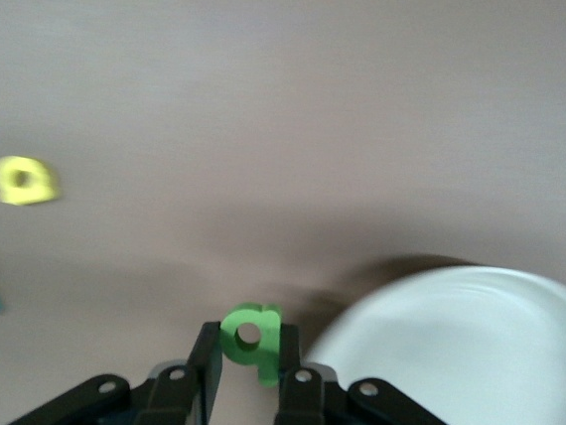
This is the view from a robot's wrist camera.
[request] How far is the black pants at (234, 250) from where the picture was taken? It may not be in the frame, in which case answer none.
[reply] none
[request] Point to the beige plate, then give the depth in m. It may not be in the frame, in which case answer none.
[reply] (425, 296), 0.221 m
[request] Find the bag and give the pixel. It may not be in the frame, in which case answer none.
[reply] none
